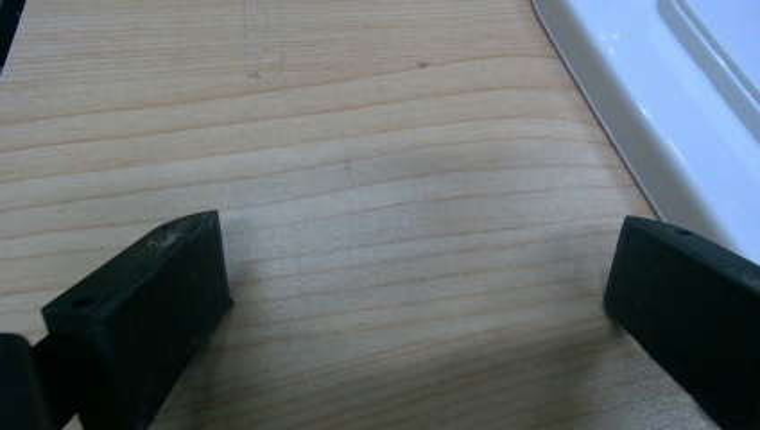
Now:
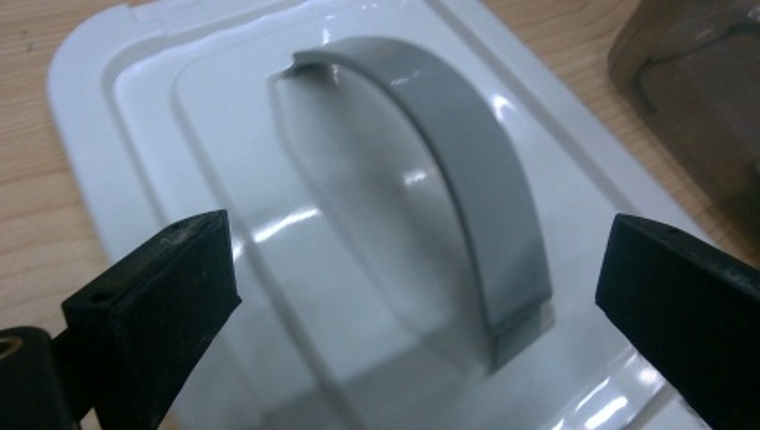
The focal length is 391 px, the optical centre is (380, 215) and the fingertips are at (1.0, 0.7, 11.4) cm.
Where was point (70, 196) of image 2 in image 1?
[557, 80]
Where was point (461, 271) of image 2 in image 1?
out of view
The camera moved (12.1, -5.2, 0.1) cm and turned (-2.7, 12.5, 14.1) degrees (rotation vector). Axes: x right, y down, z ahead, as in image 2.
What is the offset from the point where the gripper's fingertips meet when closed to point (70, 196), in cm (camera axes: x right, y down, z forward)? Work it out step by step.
Same point in image 1: (557, 80)
Lens distortion: small
Corrected for the turn = (557, 80) rotated by (2.7, -12.5, -14.1) degrees = (427, 41)
Disparity in x = 427 − 70 = 357 px
Pixels from centre = 427 − 380 = 47 px
Depth = (focal length × move right − pixels from centre × move ahead) ÷ disparity = (391 × 12.1 − 47 × 0.1) ÷ 357 = (4731.1 − 4.7) ÷ 357 = 4726.4 ÷ 357 = 13.2 cm
Right of the camera = (x − centre x) × depth ÷ focal length = (70 − 380) × 13.2 ÷ 391 = -10.5 cm
Down from the camera = (y − centre y) × depth ÷ focal length = (196 − 215) × 13.2 ÷ 391 = -0.6 cm
Offset = (right, down, depth) − fingertips = (-10.5, -0.6, 13.2) − (1.0, 0.7, 11.4) = (-11.5, -1.3, 1.8) cm
Is that point where the fingertips would close? no
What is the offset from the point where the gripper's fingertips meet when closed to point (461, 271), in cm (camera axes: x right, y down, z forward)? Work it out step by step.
Same point in image 1: out of view, so can't triangulate
Estimated depth ≈ 13.5 cm
Right of the camera = (x − centre x) × depth ÷ focal length = (461 − 380) × 13.5 ÷ 391 = 2.8 cm
Down from the camera = (y − centre y) × depth ÷ focal length = (271 − 215) × 13.5 ÷ 391 = 1.9 cm
Offset = (right, down, depth) − fingertips = (2.8, 1.9, 13.5) − (1.0, 0.7, 11.4) = (1.8, 1.2, 2.1) cm
Is that point where the fingertips would close? no
